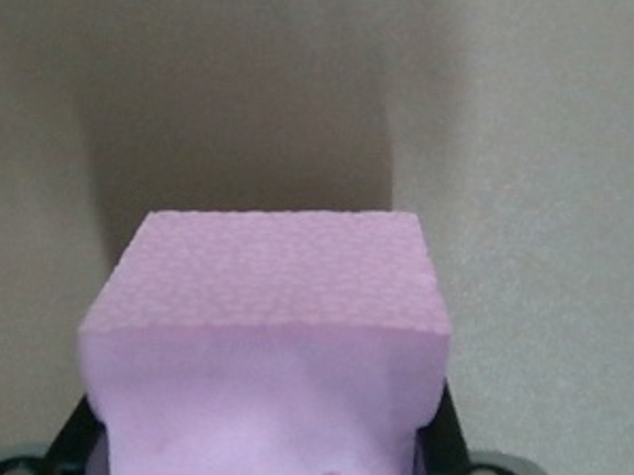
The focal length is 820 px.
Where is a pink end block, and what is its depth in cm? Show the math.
Pixel: (263, 348)
Edges: (100, 417), (431, 417)
Size in the image = 431 - 100 = 331 px
Actual size ≈ 5.4 cm
Distance from the camera = focal length · actual size / size in the image = 820 · 5.4 / 331 = 13.4 cm
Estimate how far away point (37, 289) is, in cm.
20.9
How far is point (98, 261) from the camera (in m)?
0.207
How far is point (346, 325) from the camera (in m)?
0.131
